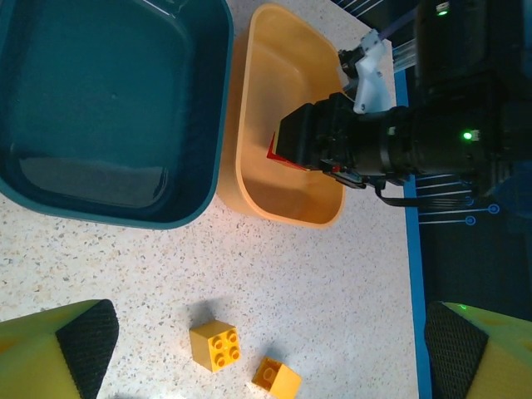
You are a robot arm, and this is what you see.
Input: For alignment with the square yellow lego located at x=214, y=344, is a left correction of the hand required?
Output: yes
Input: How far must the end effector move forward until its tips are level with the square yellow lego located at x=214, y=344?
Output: 0.131m
